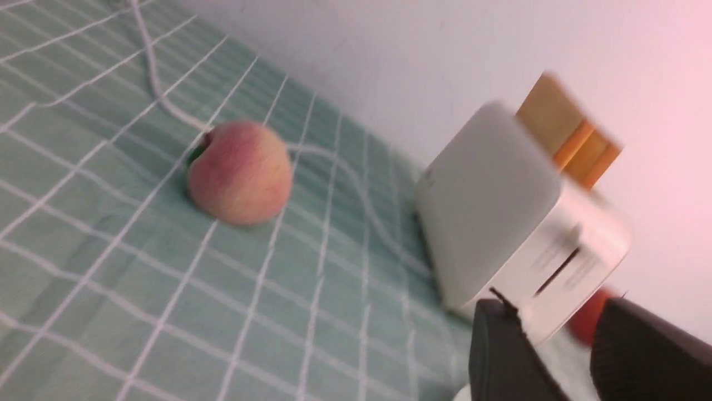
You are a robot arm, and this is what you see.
lens-to-pixel column 152, row 261 distance (cm) ... 31.5
pixel column 175, row 277 distance from lens (cm) ... 31.9
Distance (pixel column 621, row 284, pixel column 23, row 208) (cm) ... 98.2
